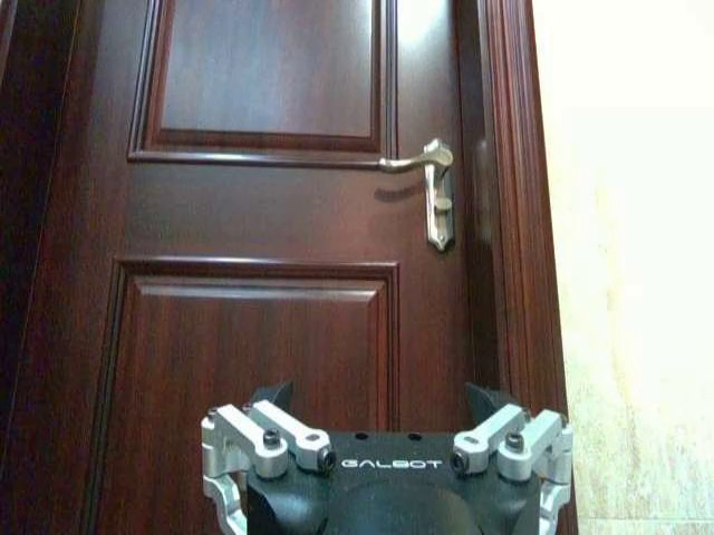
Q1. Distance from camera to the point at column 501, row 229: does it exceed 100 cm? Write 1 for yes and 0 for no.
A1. 0

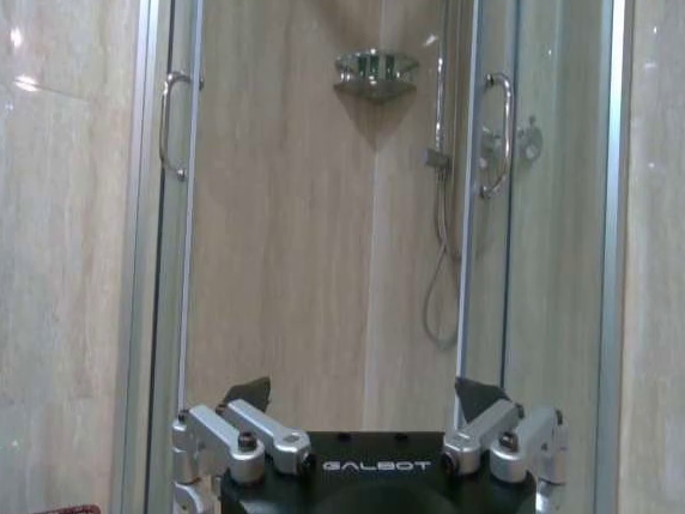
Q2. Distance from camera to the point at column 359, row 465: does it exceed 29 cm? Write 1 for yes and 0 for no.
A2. 0

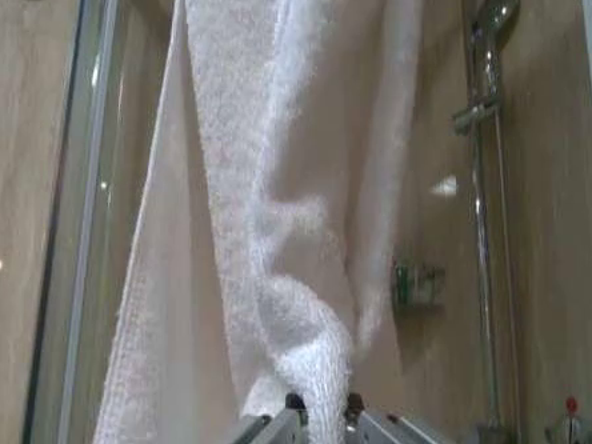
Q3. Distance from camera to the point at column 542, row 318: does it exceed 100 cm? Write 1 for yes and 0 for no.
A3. 0

